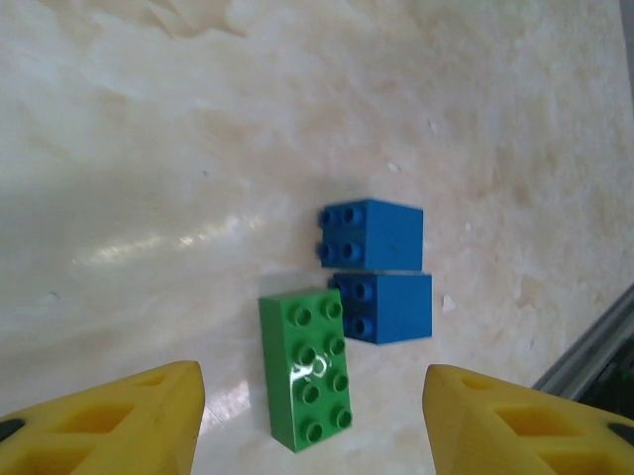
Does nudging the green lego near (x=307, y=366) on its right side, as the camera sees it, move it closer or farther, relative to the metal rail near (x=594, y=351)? farther
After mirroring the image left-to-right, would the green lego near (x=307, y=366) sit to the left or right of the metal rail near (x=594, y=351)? right
